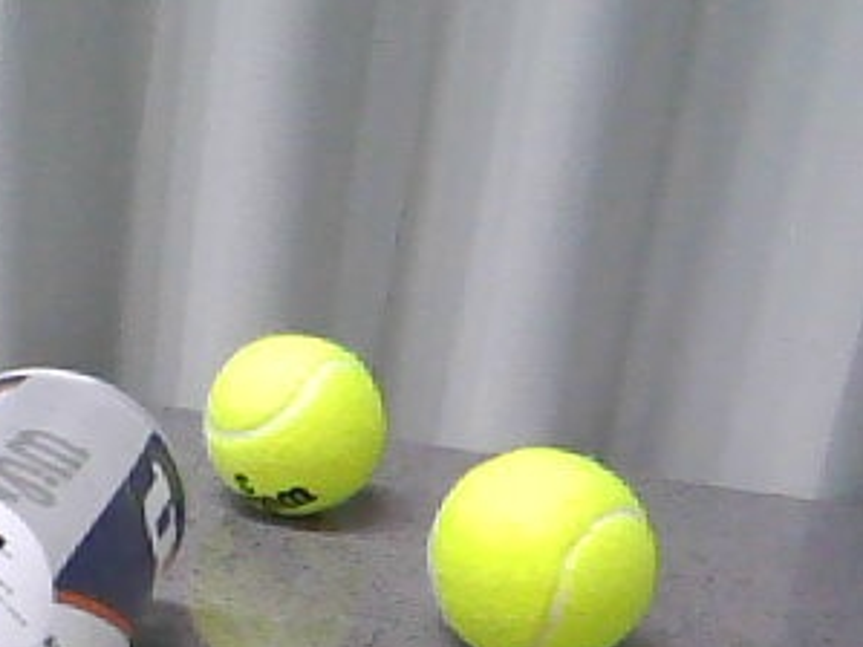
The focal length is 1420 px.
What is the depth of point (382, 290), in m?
0.671
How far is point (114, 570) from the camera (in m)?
0.321
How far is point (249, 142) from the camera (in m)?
0.626
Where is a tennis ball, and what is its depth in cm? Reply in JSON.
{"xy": [541, 538], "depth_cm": 40.1}
